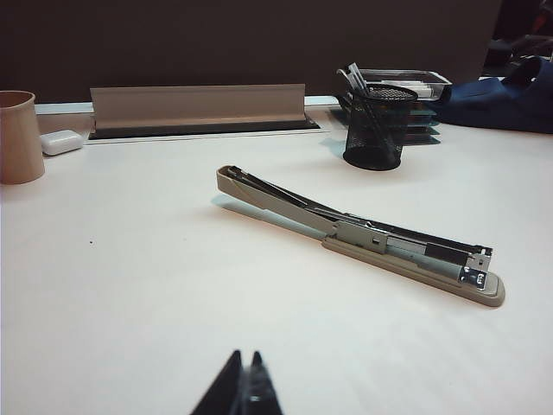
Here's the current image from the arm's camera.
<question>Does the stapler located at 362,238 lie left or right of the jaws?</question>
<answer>right</answer>
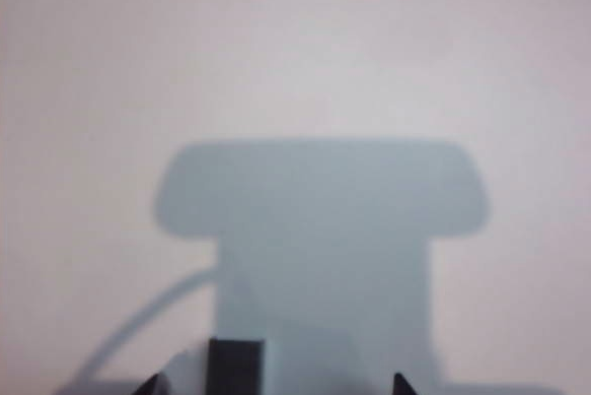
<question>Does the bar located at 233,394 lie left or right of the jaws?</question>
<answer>left</answer>
